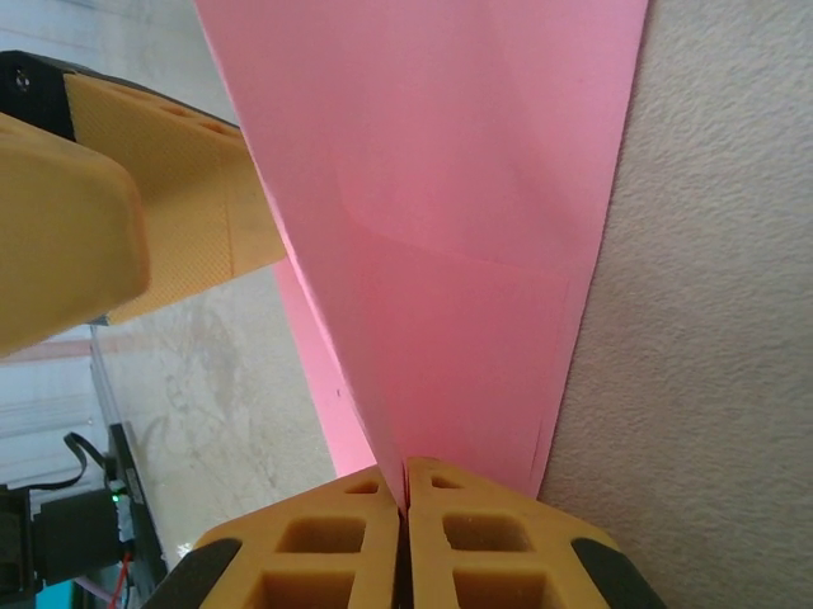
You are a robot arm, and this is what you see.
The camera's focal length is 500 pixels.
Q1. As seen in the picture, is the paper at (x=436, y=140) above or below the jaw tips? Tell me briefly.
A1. The paper at (x=436, y=140) appears above the jaw tips in the picture.

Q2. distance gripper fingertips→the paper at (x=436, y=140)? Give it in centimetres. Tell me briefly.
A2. The straight-line distance between the gripper tips and the paper at (x=436, y=140) is 6.6 cm.

